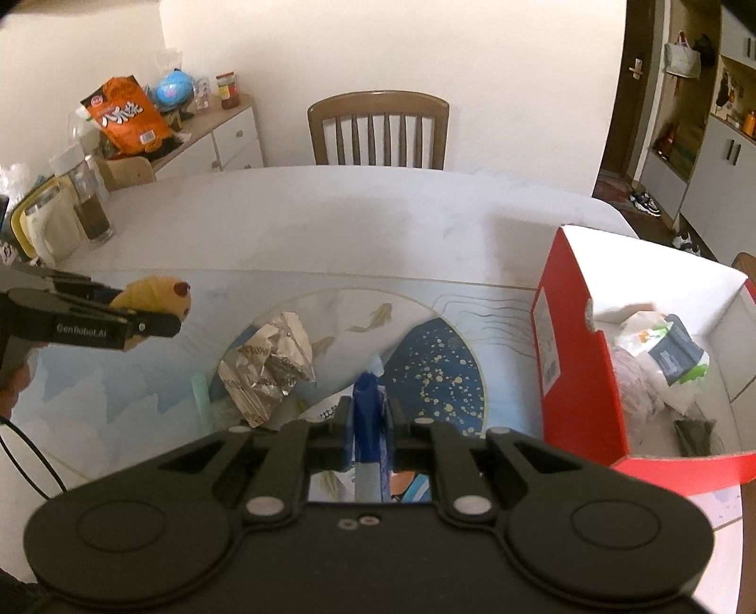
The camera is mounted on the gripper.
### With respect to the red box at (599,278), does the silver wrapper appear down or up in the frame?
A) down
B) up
A)

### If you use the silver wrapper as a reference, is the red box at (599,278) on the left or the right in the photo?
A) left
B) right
B)

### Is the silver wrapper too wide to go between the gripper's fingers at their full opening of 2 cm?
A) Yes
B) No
A)

